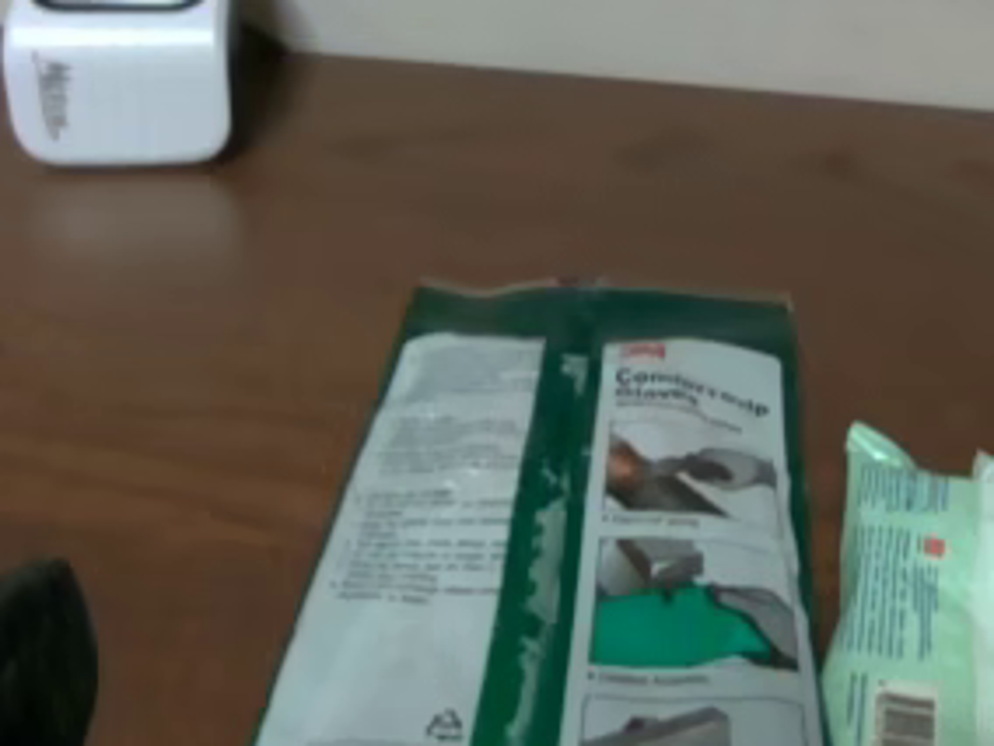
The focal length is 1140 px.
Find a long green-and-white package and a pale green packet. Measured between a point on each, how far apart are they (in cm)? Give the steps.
Long green-and-white package: at (544, 716), depth: about 25.9 cm
Pale green packet: at (974, 677), depth: about 27.7 cm
Offset in the image plane: about 10.4 cm
Depth offset = 27.7 - 25.9 = 1.8 cm
Total distance = sqrt(offset in the image plane^2 + depth offset^2) = sqrt(10.4^2 + 1.8^2) = 10.6 cm
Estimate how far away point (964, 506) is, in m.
0.317
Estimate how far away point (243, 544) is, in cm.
31.7
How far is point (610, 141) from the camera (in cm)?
54.9
